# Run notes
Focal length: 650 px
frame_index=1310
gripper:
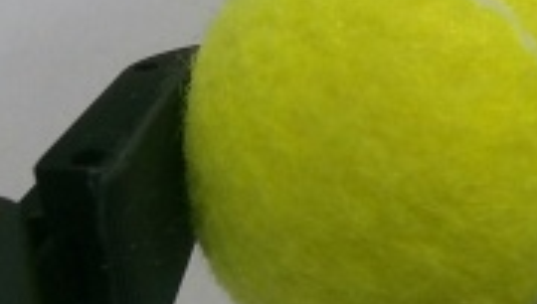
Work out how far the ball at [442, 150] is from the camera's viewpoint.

0.070 meters

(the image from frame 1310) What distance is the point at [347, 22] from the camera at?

0.075 meters

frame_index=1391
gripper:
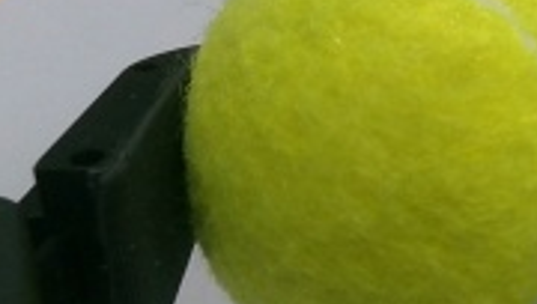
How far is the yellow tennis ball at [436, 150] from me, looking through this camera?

0.069 meters

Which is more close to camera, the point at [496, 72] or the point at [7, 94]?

the point at [496, 72]

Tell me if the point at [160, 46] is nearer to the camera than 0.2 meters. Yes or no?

no

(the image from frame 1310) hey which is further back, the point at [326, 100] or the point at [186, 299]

the point at [186, 299]

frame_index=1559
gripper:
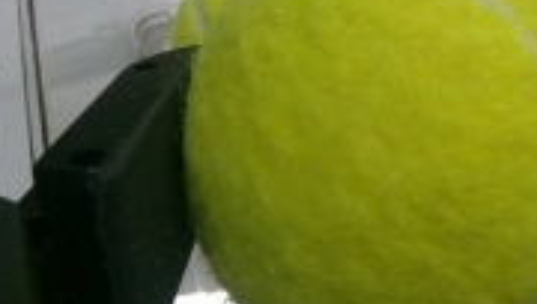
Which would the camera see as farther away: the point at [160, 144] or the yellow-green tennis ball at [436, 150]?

the point at [160, 144]

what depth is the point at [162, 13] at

0.230 meters

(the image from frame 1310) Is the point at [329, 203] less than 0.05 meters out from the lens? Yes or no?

no

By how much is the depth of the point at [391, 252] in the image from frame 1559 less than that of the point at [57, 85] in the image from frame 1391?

0.245 meters

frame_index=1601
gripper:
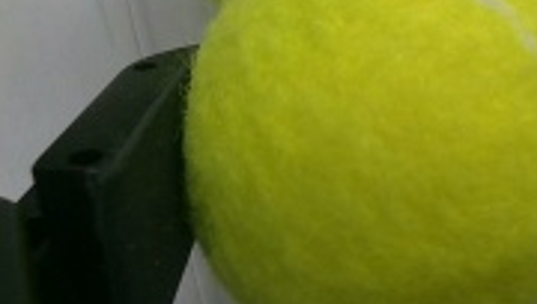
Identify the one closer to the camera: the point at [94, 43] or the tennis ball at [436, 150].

the tennis ball at [436, 150]

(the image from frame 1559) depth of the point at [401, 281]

0.074 meters

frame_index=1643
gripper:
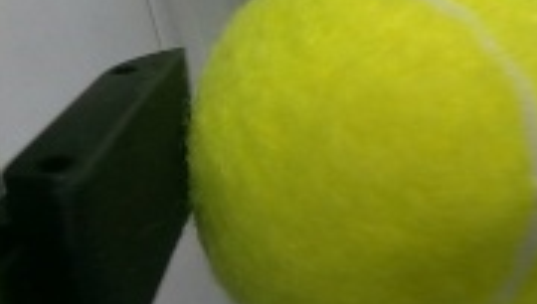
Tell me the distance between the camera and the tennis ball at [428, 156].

0.070 meters

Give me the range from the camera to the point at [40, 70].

0.158 meters

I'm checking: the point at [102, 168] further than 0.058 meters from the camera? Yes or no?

yes

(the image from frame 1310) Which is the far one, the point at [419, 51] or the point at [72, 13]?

the point at [72, 13]

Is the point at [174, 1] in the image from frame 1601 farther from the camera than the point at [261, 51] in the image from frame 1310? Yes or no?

yes

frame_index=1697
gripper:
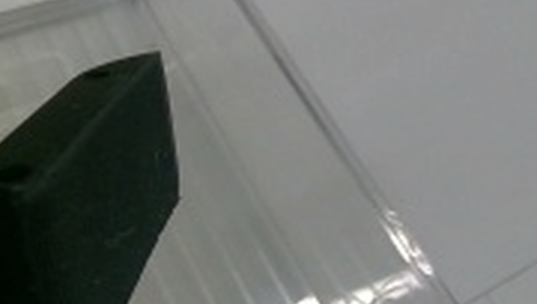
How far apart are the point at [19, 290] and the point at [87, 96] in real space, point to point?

0.028 meters

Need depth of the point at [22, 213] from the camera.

0.073 meters

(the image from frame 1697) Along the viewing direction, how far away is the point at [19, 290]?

0.077 meters

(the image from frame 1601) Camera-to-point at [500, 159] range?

0.069 meters

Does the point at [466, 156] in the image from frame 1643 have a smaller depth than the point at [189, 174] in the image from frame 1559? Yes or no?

yes

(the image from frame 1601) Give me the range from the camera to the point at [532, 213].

0.070 meters

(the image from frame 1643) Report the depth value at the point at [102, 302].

0.080 meters

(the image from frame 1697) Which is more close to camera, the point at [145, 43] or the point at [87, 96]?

the point at [87, 96]

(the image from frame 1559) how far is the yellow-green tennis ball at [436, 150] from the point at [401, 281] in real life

0.016 meters

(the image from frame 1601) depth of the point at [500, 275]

0.072 meters

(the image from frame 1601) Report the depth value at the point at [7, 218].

0.080 meters

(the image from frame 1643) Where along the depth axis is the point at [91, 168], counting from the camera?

0.077 meters

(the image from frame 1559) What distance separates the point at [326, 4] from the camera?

0.077 meters

